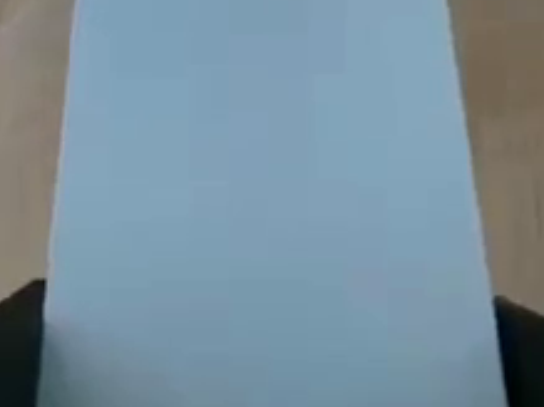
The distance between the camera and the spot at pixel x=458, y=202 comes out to 8.9 centimeters.
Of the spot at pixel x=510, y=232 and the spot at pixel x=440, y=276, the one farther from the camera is the spot at pixel x=510, y=232.
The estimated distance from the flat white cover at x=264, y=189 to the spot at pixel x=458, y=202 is 2.1 centimeters.
